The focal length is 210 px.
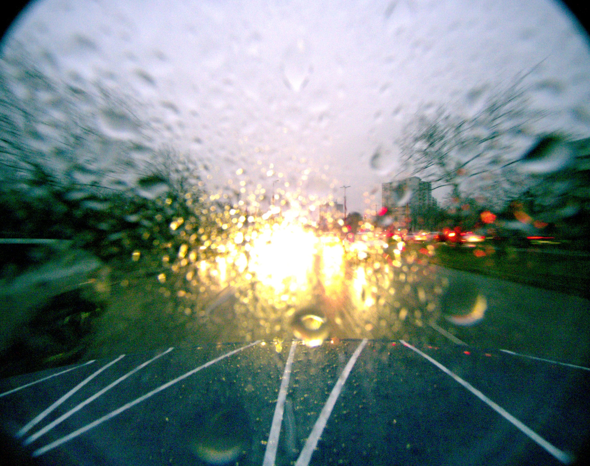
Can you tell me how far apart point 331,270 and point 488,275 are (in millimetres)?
5268

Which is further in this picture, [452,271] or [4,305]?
[452,271]

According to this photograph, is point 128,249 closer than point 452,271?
No

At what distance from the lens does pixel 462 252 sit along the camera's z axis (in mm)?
13745

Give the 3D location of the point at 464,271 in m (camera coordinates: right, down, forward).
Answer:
(6.08, 1.30, 7.48)

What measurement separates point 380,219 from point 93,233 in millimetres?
59584

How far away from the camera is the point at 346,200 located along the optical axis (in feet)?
165

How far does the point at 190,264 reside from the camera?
488 inches

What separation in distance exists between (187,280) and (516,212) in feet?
163

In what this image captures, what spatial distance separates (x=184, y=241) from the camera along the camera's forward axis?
77.2 ft

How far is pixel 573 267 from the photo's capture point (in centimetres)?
842

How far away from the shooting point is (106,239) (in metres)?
14.4

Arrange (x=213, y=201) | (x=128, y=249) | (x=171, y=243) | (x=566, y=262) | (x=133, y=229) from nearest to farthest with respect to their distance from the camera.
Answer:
(x=566, y=262) → (x=128, y=249) → (x=133, y=229) → (x=171, y=243) → (x=213, y=201)

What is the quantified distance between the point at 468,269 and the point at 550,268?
4094 mm

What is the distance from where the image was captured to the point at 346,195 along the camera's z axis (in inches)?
1985

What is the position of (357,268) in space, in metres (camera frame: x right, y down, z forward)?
(3.59, 1.93, 12.17)

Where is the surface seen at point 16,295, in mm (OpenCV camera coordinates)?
(-2967, 636, 2202)

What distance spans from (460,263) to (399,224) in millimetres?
53236

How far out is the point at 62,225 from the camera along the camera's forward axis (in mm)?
14180

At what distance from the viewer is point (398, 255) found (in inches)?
485

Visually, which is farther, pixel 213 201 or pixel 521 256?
pixel 213 201

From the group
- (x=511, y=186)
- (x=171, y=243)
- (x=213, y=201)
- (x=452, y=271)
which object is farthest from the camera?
(x=511, y=186)

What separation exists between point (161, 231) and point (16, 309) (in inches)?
874
